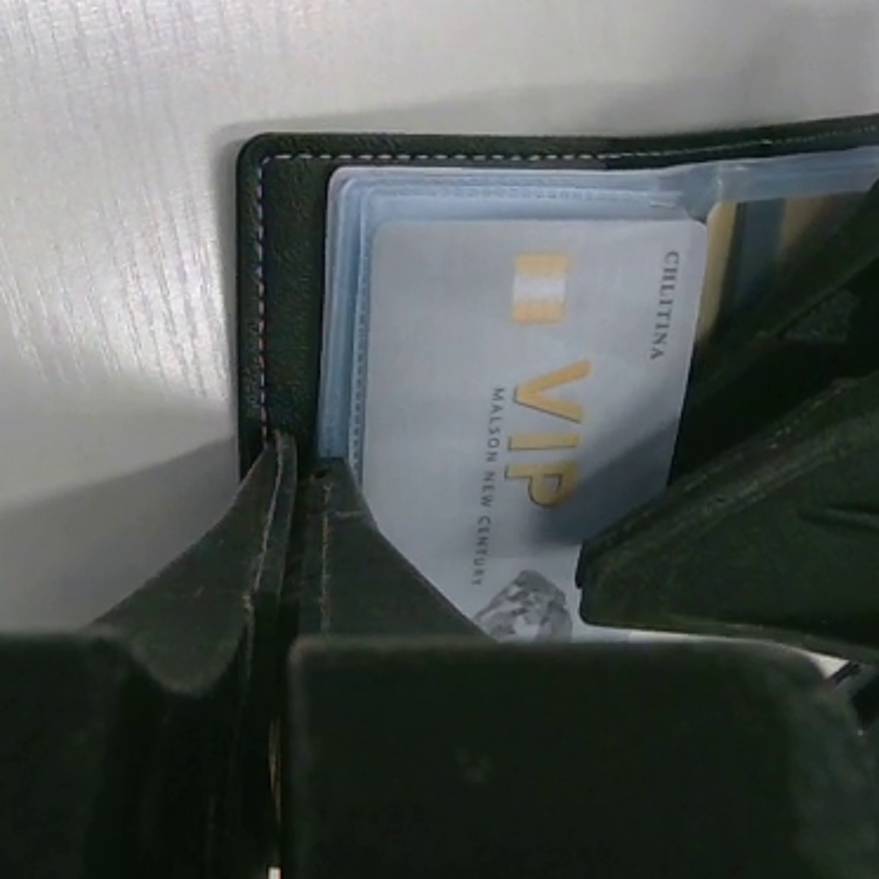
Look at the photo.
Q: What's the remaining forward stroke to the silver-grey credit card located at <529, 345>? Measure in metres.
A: 0.013 m
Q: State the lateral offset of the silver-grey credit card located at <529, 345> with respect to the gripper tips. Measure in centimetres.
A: 3.3 cm to the right
